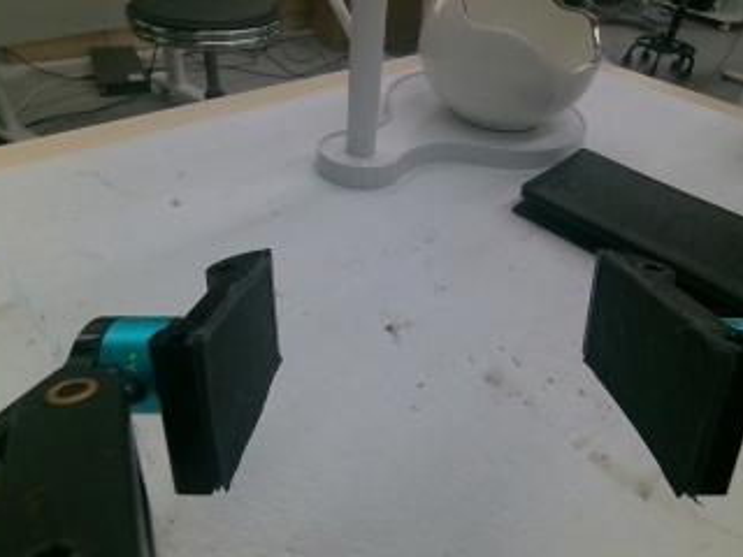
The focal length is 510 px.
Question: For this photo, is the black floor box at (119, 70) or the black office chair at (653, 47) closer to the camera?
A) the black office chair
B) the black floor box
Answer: B)

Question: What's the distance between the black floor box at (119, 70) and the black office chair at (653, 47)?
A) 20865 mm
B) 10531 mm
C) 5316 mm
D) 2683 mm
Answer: D)

